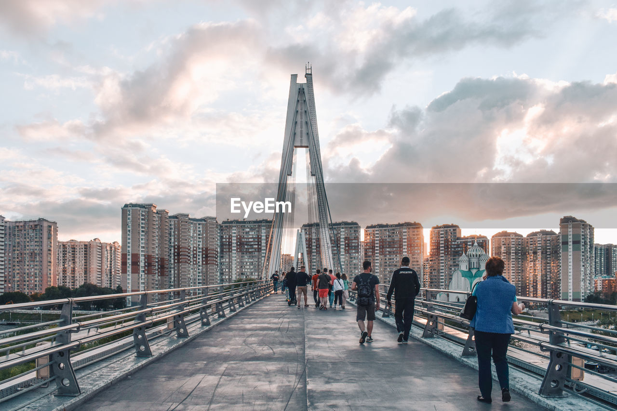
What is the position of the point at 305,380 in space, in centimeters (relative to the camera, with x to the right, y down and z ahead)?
(-3, 207, 602)

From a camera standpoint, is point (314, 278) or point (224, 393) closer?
point (224, 393)

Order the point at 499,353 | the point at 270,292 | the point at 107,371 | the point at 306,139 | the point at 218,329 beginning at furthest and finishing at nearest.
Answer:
the point at 306,139 > the point at 270,292 > the point at 218,329 > the point at 107,371 > the point at 499,353

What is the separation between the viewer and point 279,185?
38.2 meters

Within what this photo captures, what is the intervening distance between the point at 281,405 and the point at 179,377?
6.13 feet

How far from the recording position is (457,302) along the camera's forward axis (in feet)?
27.2

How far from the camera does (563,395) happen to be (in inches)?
200

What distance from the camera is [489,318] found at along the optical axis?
4.99m

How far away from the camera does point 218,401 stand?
500cm

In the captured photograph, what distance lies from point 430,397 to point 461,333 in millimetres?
4370

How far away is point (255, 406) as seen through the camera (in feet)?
15.7

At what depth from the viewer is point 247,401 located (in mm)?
4980

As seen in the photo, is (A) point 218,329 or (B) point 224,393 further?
(A) point 218,329

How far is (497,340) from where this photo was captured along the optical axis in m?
5.00

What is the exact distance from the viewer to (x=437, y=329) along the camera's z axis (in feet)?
31.9

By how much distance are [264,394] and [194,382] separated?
1071mm

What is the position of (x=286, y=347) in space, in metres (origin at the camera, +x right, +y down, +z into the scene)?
(-0.38, 2.46, 8.77)

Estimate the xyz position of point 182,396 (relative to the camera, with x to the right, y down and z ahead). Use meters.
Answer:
(-1.28, 1.95, 5.20)

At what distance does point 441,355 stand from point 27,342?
19.1 feet

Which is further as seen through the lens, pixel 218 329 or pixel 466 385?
pixel 218 329

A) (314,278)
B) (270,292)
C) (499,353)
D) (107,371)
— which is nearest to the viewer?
(499,353)

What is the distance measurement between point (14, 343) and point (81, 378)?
802 millimetres

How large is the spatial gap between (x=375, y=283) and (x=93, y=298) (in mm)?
5488
